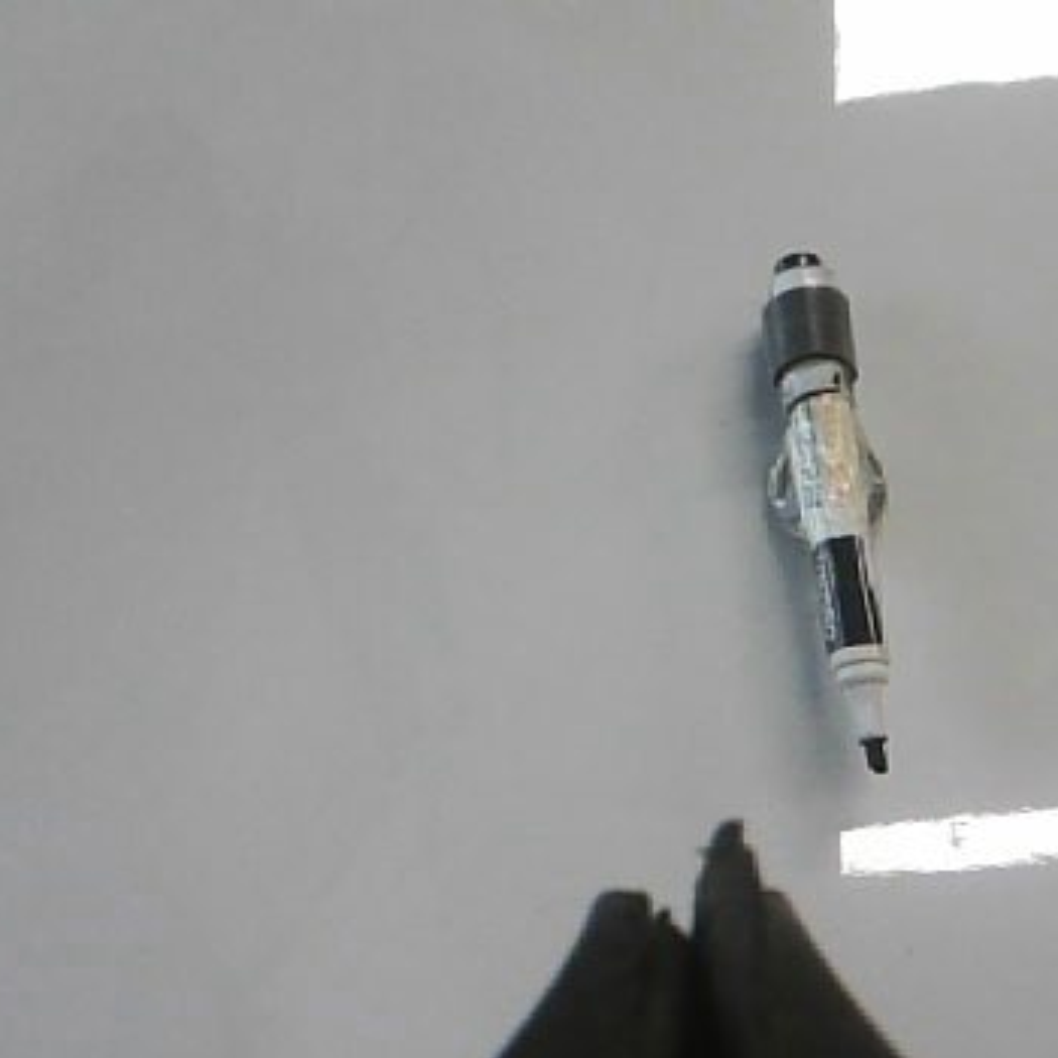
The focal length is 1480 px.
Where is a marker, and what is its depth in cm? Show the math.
Position in the image: (823, 500)
Edges: (797, 251), (859, 746)
Size in the image = √((859 - 797)² + (746 - 251)²) = 499 px
Actual size ≈ 13.0 cm
Distance = focal length × actual size / size in the image = 1480 × 13.0 / 499 = 38.6 cm
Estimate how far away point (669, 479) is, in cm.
39.9
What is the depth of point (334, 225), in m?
0.42
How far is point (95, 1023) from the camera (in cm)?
37.2
